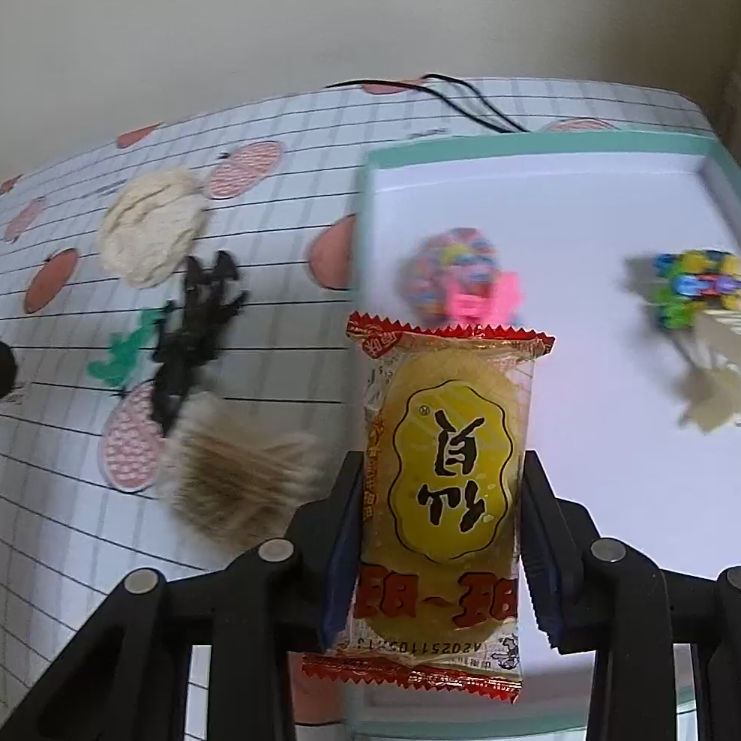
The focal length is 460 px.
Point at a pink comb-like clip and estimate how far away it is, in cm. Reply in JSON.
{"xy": [466, 310], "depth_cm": 19.0}
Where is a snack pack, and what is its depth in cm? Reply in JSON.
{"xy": [433, 614], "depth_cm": 9.2}
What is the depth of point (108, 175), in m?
0.359
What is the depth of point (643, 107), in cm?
32.2
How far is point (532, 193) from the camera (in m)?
0.265
